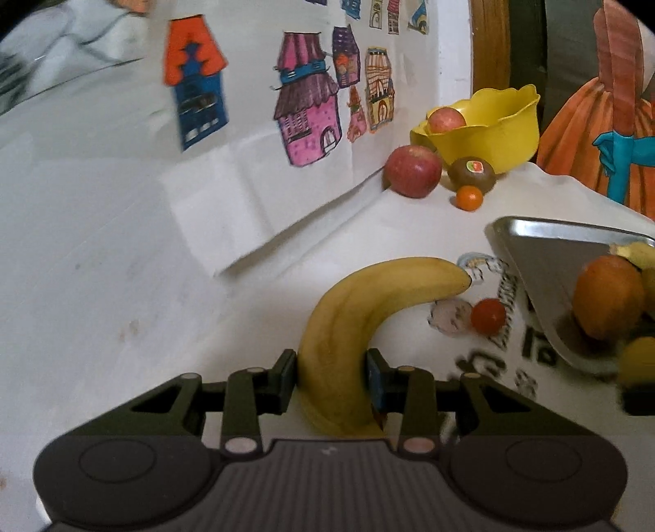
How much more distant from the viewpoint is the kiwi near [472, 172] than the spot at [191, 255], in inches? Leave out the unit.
6.3

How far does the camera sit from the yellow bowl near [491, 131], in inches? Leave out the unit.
12.3

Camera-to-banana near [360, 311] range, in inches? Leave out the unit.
6.5

